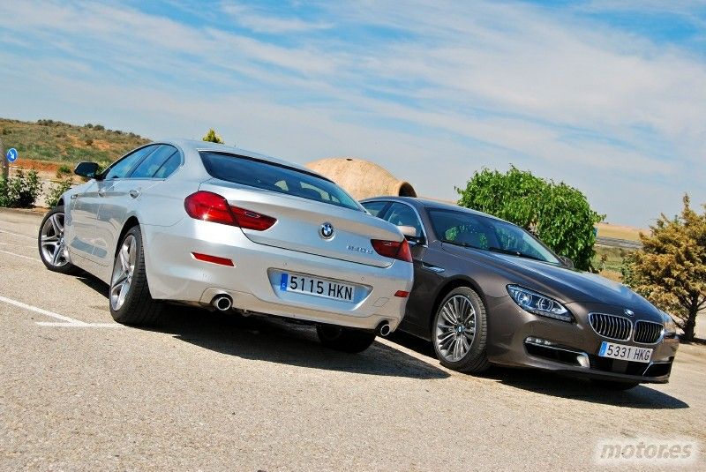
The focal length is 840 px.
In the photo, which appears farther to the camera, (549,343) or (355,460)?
(549,343)

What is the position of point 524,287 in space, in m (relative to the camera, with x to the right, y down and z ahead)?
(1.44, 0.43, 7.00)

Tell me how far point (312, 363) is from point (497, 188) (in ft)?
41.3

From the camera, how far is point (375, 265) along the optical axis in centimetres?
623

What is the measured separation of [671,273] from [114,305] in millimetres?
13449

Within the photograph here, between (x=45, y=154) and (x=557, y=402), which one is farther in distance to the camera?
(x=45, y=154)

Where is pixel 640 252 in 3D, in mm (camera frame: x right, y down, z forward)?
(6142, 359, 17859)

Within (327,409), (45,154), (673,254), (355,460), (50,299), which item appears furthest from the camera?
(45,154)

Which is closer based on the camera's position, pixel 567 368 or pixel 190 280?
pixel 190 280

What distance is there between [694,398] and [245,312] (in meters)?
4.88

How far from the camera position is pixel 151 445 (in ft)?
12.3

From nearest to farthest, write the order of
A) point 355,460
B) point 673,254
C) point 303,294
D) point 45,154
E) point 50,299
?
point 355,460 → point 303,294 → point 50,299 → point 673,254 → point 45,154

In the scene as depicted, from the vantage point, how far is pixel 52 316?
21.0 ft

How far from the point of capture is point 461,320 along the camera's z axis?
7387mm

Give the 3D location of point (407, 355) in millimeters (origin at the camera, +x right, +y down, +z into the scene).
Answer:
(503, 1113, 7746)

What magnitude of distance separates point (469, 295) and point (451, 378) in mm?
815

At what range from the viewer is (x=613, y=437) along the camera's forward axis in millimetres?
5625

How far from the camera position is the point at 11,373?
4.55 meters

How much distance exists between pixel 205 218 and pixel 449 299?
2.75 m

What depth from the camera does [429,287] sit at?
7.91m

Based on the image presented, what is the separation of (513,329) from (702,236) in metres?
11.8

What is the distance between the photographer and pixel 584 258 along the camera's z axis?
18031 millimetres

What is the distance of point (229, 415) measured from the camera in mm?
4445
